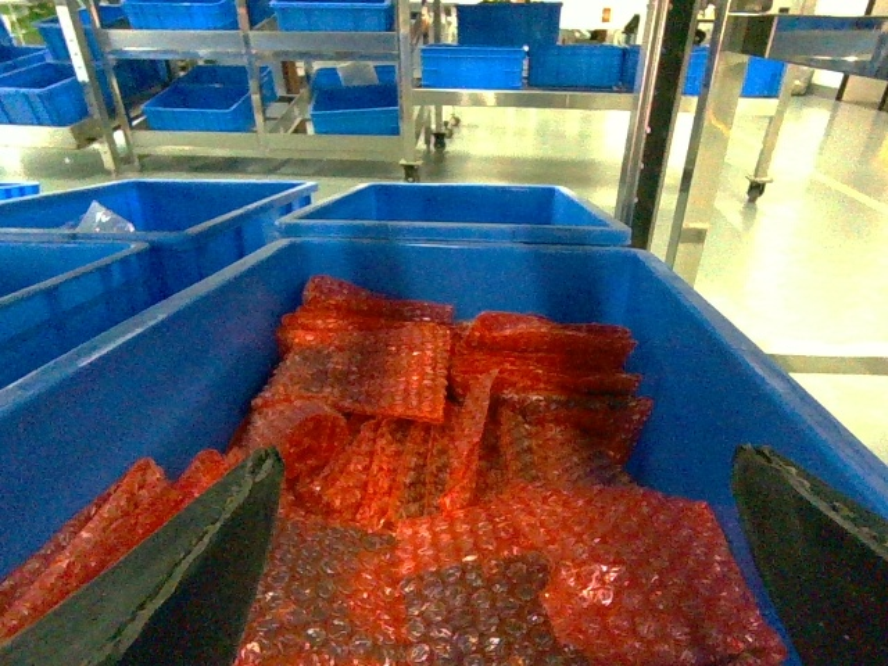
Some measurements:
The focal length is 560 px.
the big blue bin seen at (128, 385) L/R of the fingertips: left
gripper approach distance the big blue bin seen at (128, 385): 6.4 inches
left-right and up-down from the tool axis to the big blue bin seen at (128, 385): left by 7.2 inches; down by 3.7 inches
